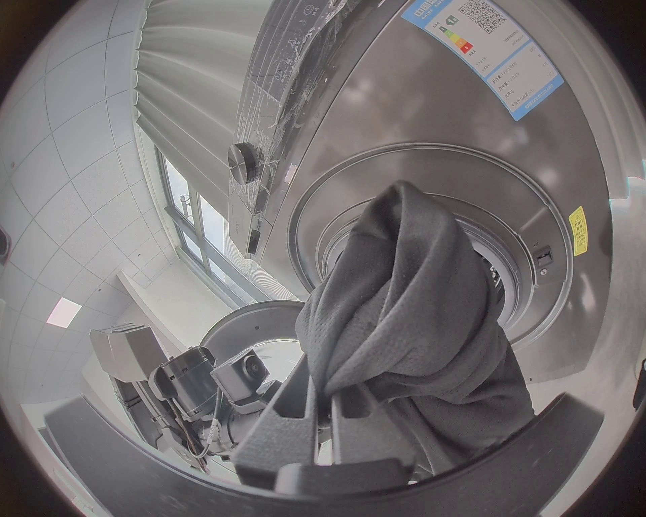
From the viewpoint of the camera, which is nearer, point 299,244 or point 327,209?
point 327,209

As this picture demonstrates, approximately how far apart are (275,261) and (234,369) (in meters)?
0.29

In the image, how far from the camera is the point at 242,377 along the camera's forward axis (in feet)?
0.34

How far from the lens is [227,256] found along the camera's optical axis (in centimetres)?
239.4

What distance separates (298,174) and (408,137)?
0.12 meters

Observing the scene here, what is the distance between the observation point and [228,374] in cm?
10.4

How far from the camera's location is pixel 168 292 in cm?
270.5

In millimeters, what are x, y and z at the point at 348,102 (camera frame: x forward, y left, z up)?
(113, -21, 128)

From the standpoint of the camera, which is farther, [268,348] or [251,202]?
[268,348]

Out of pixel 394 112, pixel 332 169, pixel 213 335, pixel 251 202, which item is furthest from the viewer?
pixel 213 335

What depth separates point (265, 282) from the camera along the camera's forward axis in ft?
7.62

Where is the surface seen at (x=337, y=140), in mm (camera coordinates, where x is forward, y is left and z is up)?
(143, -13, 109)

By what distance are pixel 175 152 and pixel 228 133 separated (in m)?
0.69

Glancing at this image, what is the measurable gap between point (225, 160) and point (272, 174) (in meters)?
0.83

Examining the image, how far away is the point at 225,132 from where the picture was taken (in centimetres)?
66.0

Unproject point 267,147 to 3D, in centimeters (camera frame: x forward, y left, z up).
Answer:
(17.4, 6.4, 12.6)

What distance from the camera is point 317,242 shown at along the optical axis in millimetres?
279

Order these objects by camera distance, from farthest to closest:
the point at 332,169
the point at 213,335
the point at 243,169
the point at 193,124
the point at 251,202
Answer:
the point at 193,124 > the point at 213,335 > the point at 251,202 > the point at 243,169 > the point at 332,169

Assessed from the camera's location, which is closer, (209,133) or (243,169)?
(243,169)

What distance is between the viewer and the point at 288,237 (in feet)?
0.96

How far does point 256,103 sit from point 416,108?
16.3cm

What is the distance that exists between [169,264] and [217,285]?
1.28 m

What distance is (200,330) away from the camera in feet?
8.73
